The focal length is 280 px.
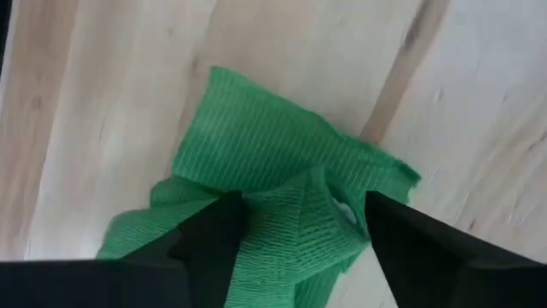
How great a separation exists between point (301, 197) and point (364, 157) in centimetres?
3.2

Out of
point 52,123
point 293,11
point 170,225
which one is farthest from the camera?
point 52,123

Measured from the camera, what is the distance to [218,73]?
0.411 feet

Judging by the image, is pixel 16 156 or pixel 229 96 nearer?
pixel 229 96

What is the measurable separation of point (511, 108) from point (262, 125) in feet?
0.317

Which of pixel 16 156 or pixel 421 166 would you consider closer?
pixel 421 166

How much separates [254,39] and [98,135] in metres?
0.110

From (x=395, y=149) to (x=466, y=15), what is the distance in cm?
5.8

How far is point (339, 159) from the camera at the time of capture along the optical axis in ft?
0.362

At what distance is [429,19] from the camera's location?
0.359 feet

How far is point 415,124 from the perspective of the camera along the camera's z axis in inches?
4.52

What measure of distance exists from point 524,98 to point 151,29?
0.565ft

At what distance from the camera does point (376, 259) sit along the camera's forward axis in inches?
4.90

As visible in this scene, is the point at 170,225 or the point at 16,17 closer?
the point at 170,225

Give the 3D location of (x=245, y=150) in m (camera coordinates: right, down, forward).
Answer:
(-0.012, -0.001, 0.118)

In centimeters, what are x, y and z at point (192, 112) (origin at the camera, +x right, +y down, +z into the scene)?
(-4.2, -2.1, 14.6)

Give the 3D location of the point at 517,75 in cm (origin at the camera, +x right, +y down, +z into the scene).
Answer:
(9.2, -3.0, 10.2)

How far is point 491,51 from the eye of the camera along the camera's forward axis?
0.104 meters

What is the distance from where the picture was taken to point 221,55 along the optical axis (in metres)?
0.139

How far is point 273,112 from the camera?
0.117 metres

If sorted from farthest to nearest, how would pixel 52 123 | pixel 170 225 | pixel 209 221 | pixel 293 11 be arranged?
pixel 52 123, pixel 293 11, pixel 170 225, pixel 209 221

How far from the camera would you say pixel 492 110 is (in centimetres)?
10.6

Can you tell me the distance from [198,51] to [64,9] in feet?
0.311
